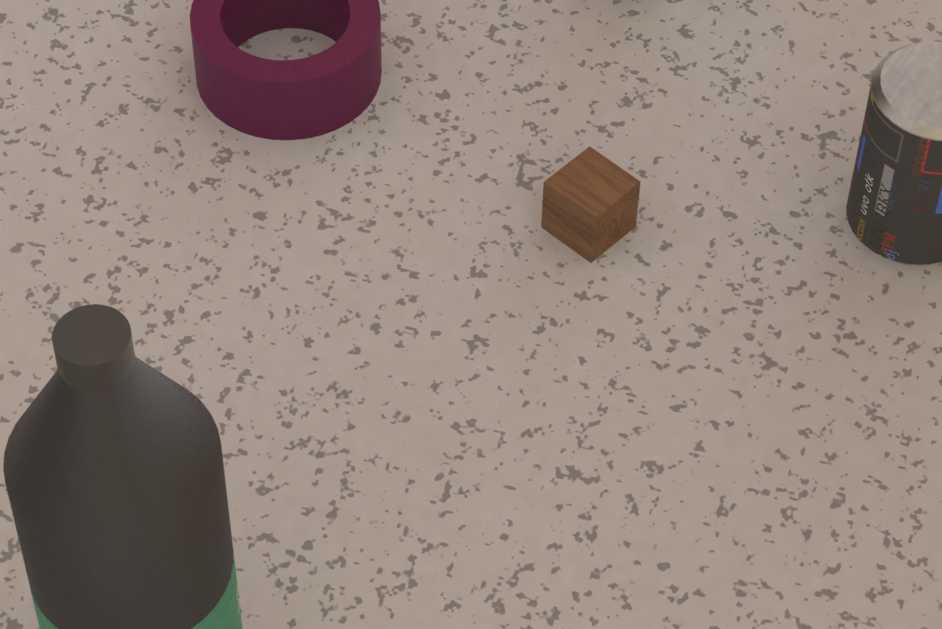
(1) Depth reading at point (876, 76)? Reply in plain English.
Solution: Point (876, 76) is at a depth of 1.29 m.
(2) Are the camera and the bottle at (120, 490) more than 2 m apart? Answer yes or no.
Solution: No.
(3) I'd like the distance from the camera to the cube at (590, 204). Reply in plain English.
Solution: From the look of it, the cube at (590, 204) is 1.32 m from the camera.
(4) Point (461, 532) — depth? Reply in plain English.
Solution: The range from the camera to point (461, 532) is 1.23 m.
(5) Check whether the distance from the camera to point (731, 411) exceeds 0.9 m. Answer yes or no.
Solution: Yes.
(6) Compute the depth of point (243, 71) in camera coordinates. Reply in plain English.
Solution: From where the picture was taken, point (243, 71) is about 1.37 m away.
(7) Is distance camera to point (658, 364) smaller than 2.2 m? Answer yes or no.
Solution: Yes.
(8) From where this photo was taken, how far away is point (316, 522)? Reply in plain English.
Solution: Point (316, 522) sits 1.23 m from the camera.
